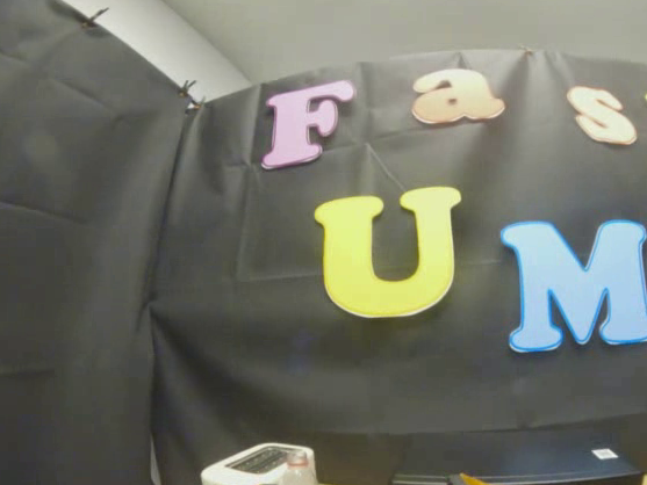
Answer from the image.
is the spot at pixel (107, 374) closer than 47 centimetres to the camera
No.

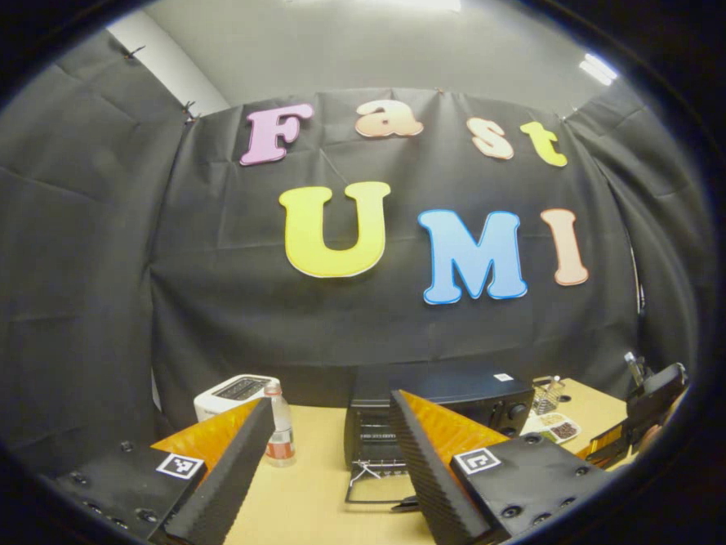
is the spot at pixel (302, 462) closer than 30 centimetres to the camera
No.

